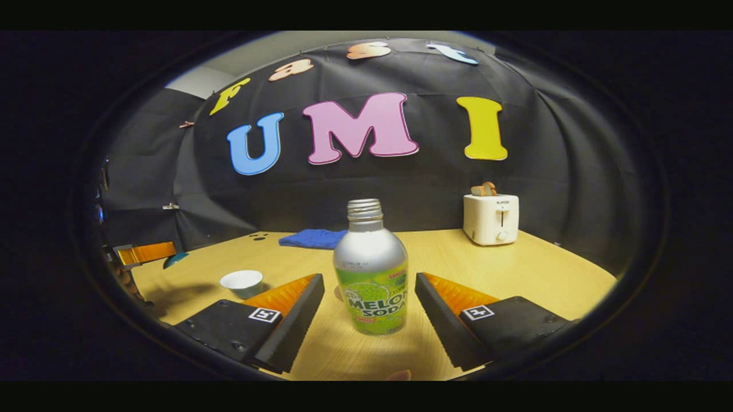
farther of the white toaster seen at <491, 218> and the spot at pixel <384, 318>: The white toaster seen at <491, 218>.
the white toaster seen at <491, 218> → the spot at pixel <312, 110> length: 70 cm.
additional distance the spot at pixel <449, 209> beyond the spot at pixel <423, 138>: 8 cm.
depth reading for the spot at pixel <476, 189>: 47 cm.
greater camera distance (the spot at pixel <312, 110>, the spot at pixel <437, 99>): The spot at pixel <312, 110>.
camera-to-spot at pixel <453, 237> distance: 50 cm.
